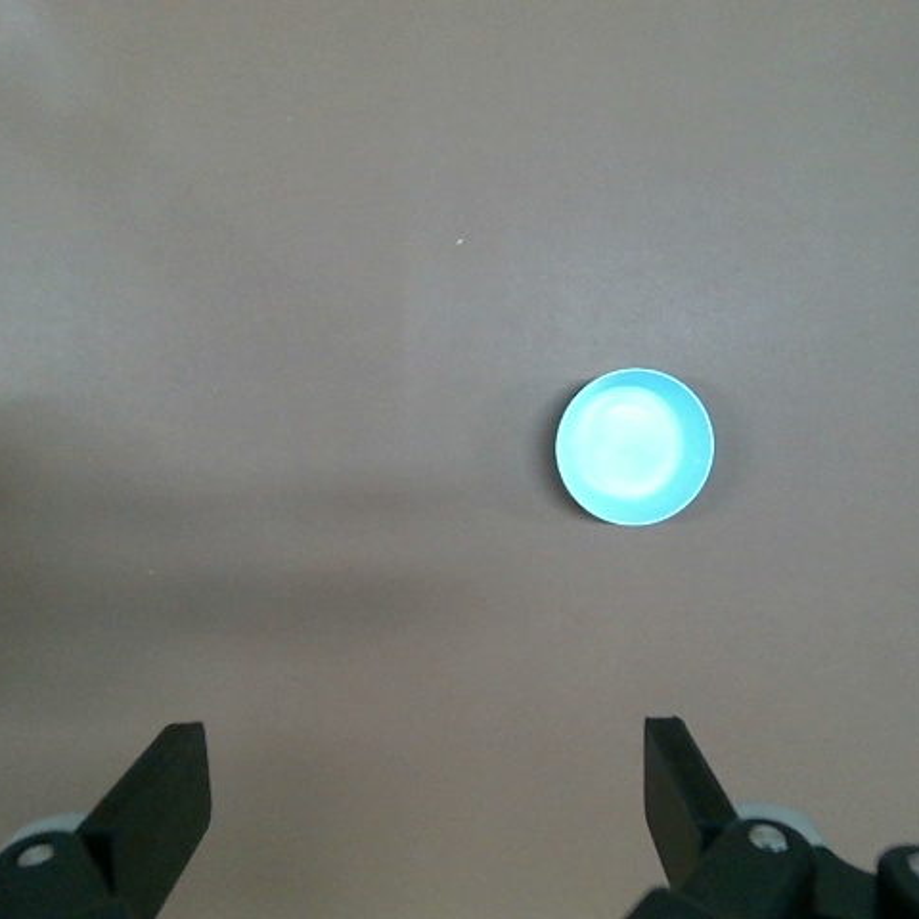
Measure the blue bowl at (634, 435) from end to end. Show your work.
Physical size ≈ 12.6 cm
Edges: (634, 368), (634, 525)
Apparent size = 525 − 368 = 157 px
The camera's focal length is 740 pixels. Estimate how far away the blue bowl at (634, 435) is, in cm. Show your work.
Depth = focal length × physical size / apparent size = 740 × 12.6 / 157 = 59.4 cm
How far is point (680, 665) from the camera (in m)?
0.624
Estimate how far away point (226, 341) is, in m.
0.611
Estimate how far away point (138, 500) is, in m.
0.626
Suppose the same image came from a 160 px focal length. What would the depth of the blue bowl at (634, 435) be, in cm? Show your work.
Depth = focal length × physical size / apparent size = 160 × 12.6 / 157 = 12.8 cm
